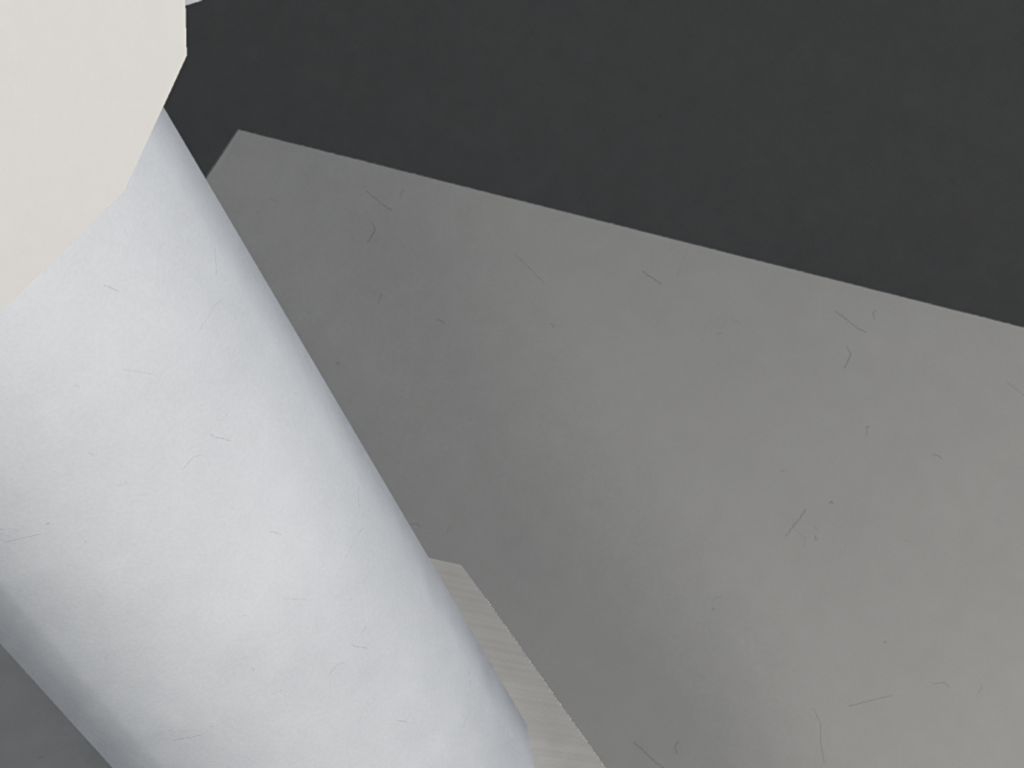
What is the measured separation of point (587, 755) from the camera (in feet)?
2.183

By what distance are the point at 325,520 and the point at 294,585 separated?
1.4cm

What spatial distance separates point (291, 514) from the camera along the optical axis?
501mm

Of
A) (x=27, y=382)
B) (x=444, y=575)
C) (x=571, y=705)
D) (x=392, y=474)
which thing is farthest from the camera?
(x=392, y=474)

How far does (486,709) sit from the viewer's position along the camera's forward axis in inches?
23.83

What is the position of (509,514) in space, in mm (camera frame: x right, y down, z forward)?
(-1, 45, 924)

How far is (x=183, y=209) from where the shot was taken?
451 millimetres

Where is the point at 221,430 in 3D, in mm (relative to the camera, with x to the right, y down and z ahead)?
(-51, 8, 473)

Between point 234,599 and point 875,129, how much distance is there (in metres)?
1.406

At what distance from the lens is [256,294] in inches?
19.21

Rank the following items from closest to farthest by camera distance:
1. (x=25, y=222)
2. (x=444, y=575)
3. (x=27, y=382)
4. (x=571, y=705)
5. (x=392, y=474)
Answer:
(x=25, y=222)
(x=27, y=382)
(x=444, y=575)
(x=571, y=705)
(x=392, y=474)

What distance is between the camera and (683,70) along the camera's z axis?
191.3cm

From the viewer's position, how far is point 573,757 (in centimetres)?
65.9

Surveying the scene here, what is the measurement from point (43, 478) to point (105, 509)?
0.016 meters

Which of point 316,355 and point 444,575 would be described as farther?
point 316,355

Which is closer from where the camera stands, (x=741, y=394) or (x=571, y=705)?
(x=571, y=705)

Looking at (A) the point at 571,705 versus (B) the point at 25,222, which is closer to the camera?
(B) the point at 25,222

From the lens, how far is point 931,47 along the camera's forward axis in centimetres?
189.8

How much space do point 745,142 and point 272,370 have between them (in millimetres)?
1399

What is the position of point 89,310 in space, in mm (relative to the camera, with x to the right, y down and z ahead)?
(-68, -12, 433)

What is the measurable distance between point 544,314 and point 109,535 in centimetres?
51.7

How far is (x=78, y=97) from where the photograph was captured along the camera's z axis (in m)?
0.375

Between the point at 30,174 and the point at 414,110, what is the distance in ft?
5.085
